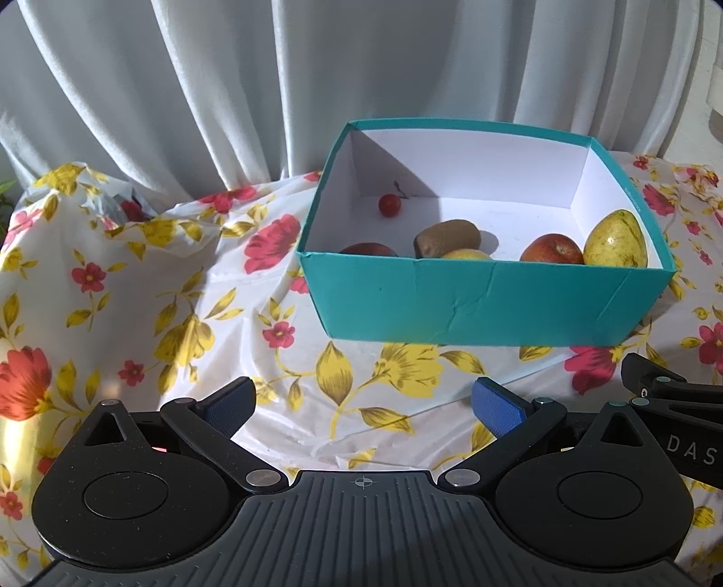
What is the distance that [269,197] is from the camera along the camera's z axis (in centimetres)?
43.0

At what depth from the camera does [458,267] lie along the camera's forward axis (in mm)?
198

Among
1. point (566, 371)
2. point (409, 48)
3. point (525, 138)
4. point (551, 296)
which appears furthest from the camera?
point (409, 48)

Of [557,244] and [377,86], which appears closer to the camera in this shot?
[557,244]

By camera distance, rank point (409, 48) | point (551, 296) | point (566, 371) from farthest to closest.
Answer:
point (409, 48) → point (566, 371) → point (551, 296)

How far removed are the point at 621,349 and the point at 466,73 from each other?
15.25 inches

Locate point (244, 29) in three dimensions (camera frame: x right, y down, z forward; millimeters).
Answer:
(-134, -306, 275)

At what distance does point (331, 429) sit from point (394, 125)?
30.4 centimetres

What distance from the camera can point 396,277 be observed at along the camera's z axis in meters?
0.215

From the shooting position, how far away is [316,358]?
29.0cm

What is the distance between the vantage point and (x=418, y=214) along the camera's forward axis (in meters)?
0.383

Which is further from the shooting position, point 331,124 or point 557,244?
point 331,124

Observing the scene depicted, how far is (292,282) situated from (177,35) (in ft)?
1.011

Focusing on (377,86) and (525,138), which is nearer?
(525,138)

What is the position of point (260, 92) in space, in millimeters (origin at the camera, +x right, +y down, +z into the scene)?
(-126, -255, 350)

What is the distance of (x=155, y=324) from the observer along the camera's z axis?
0.330 meters

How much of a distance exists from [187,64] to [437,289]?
350 millimetres

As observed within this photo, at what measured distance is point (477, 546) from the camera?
0.137ft

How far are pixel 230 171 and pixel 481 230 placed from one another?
334 millimetres

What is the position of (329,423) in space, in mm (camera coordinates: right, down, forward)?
(-26, 99, 254)

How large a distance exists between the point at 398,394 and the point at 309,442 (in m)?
0.080

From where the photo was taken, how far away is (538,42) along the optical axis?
0.315m

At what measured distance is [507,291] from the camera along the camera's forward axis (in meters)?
0.210
